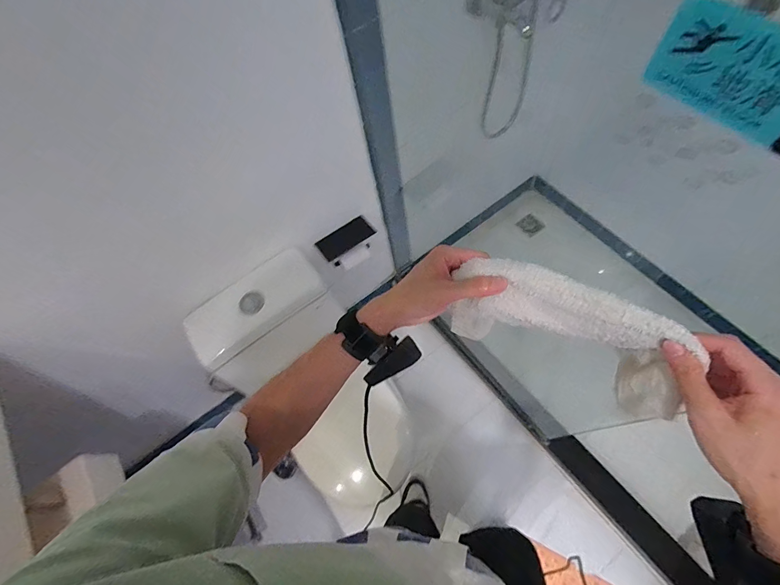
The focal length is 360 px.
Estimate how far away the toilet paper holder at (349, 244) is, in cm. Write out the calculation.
Edges: (325, 260), (374, 228)
True size ≈ 17.4 cm
Apparent size = √((374 - 325)² + (260 - 228)²) = 59 px
Distance = focal length × true size / apparent size = 360 × 17.4 / 59 = 106.2 cm
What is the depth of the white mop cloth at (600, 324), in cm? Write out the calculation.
Edges: (470, 259), (705, 370)
True size ≈ 26.1 cm
Apparent size = √((705 - 470)² + (370 - 259)²) = 260 px
Distance = focal length × true size / apparent size = 360 × 26.1 / 260 = 36.1 cm
